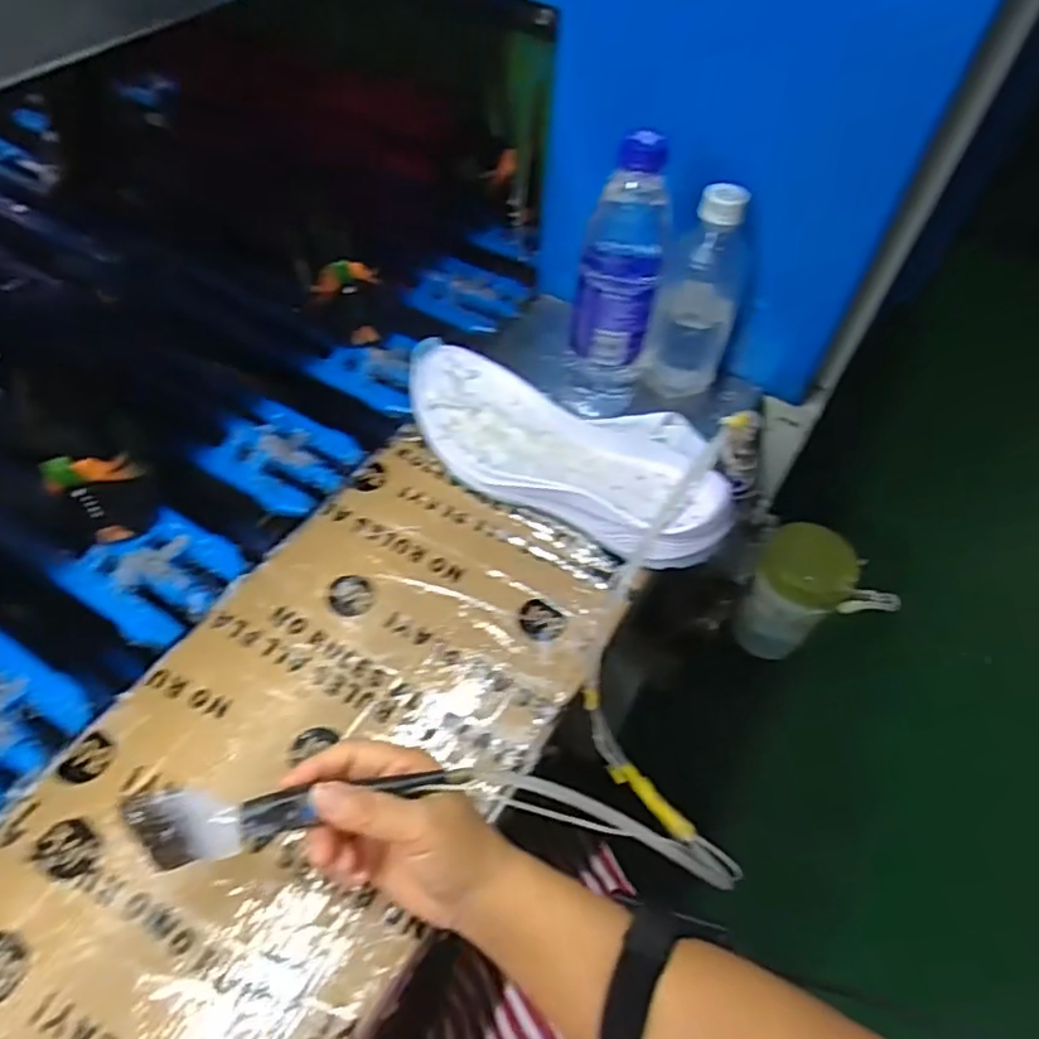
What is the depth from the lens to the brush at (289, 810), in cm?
36.0
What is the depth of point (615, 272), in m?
0.539
